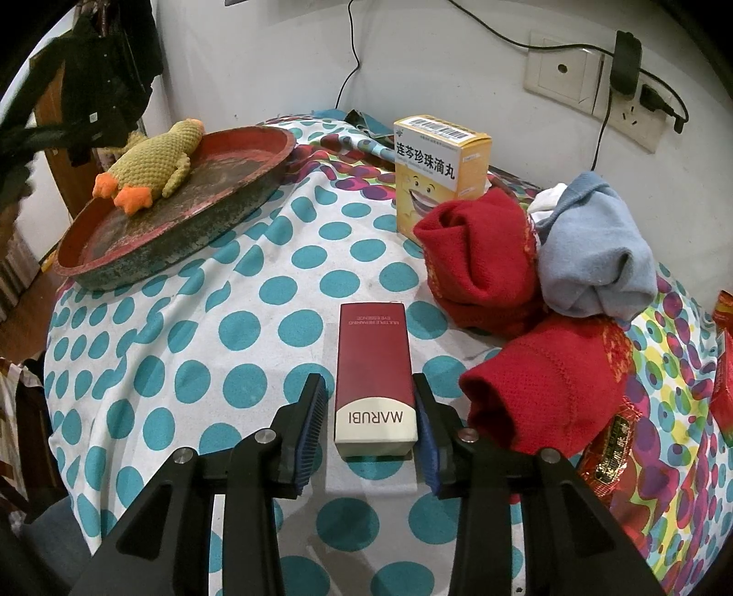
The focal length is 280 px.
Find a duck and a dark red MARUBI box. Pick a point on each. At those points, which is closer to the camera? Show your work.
Duck: at (151, 160), depth ≈ 23.5 cm
Dark red MARUBI box: at (373, 376), depth ≈ 10.4 cm
Comparison: 10.4 < 23.5
Closer to the camera: dark red MARUBI box
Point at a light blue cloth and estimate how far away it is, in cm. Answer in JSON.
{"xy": [590, 256], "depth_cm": 8.0}
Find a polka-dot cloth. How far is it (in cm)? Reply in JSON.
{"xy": [193, 330], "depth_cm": 14.6}
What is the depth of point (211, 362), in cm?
13.7
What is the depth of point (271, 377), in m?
0.134
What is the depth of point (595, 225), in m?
0.089
